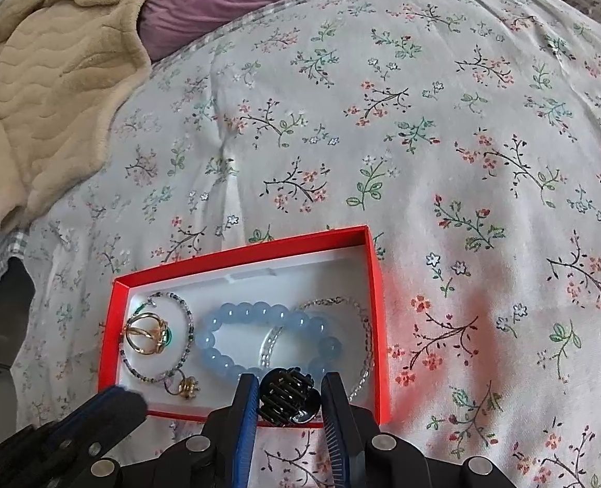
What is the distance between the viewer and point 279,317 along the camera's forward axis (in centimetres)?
16.3

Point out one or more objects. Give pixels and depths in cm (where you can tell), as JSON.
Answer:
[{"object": "blue bead bracelet", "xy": [237, 314]}, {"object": "red box", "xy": [376, 299], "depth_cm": 13.8}, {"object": "silver chain", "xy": [367, 328]}, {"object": "beige blanket", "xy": [40, 91]}]

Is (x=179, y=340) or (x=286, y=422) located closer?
(x=286, y=422)

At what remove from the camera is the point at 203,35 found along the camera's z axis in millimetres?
464

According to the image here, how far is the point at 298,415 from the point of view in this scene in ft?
0.376

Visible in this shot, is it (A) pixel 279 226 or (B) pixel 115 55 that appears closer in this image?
(A) pixel 279 226

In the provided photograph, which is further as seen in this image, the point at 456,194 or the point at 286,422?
the point at 456,194

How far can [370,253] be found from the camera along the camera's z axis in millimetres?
146

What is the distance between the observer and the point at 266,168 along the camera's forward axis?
0.883 feet

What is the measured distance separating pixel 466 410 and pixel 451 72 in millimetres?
272

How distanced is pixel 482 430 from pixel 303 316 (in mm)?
116

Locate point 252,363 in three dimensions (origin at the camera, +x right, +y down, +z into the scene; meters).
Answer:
(-0.026, 0.064, 0.162)

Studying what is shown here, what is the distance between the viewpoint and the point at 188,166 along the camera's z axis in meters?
0.322

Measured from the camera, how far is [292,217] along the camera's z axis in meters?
0.239

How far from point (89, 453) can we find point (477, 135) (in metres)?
0.303

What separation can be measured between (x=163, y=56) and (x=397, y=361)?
623 millimetres

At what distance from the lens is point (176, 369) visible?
174 mm

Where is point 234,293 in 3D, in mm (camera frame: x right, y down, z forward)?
(-39, 29, 185)
